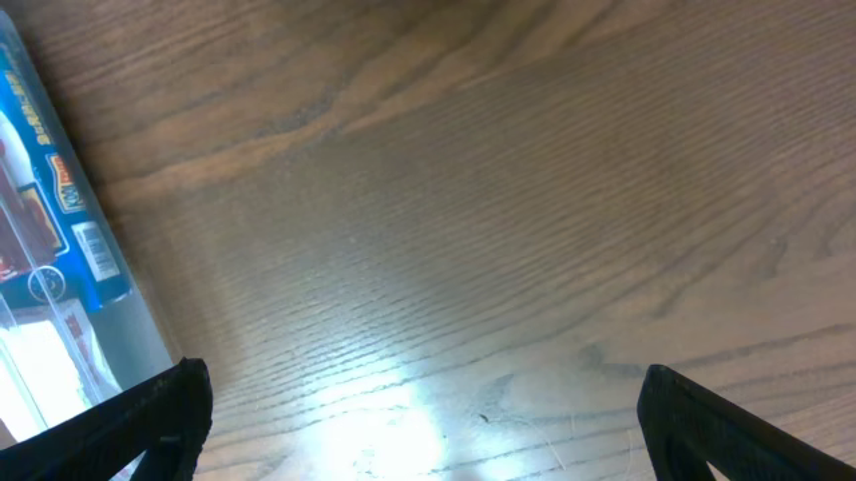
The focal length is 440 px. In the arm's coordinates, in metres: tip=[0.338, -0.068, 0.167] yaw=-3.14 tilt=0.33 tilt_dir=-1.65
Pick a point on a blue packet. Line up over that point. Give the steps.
Blue packet: pixel (60, 258)
Spot straight below the gripper: (417, 267)
Offset right in the image ≈ -0.197 m
Offset up in the image ≈ 0.009 m
Image right, in the arm's axes = (cos(yaw), sin(yaw)) = (cos(-3.14), sin(-3.14)) = (-1.000, -0.002)
Image up, in the arm's axes = (-sin(yaw), cos(yaw)) = (0.002, -1.000)
Move = offset right * image right + offset up * image up = -0.197 * (-1.000, -0.002) + 0.009 * (0.002, -1.000) = (0.197, -0.009) m
Goal = tip + move = (0.338, -0.068) + (0.197, -0.009) = (0.535, -0.077) m
Length of the move = sqrt(0.197^2 + (-0.009)^2) = 0.197 m
Already lined up (within 0.02 m)? 0.197 >= 0.02, so no
